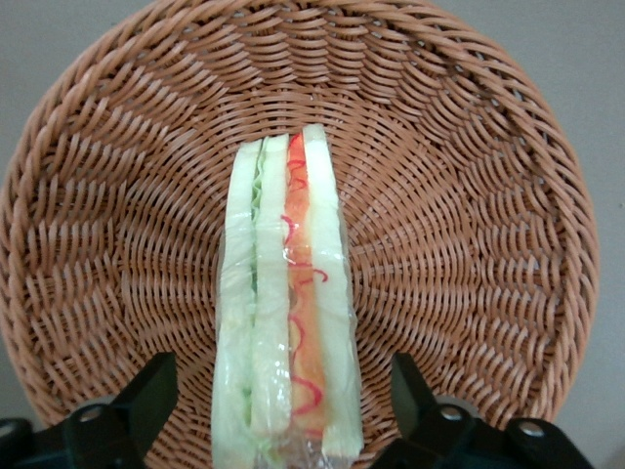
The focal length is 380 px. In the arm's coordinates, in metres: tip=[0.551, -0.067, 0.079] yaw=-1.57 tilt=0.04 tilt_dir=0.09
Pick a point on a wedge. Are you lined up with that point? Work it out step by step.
Wedge: at (288, 313)
Going straight down, the gripper lands at: (287, 360)
Gap right in the image ≈ 0.003 m
Gap up in the image ≈ 0.030 m
Image right, in the arm's axes = (cos(yaw), sin(yaw)) = (cos(-1.57), sin(-1.57)) = (0.001, -1.000)
Image up, in the arm's axes = (-sin(yaw), cos(yaw)) = (1.000, 0.001)
Move = gap right * image right + gap up * image up = 0.003 * (0.001, -1.000) + 0.030 * (1.000, 0.001) = (0.030, -0.003) m
Goal = tip + move = (0.551, -0.067) + (0.030, -0.003) = (0.581, -0.070) m
Distance to move = sqrt(0.030^2 + (-0.003)^2) = 0.030 m
Lined up (within 0.02 m)? 0.030 >= 0.02, so no
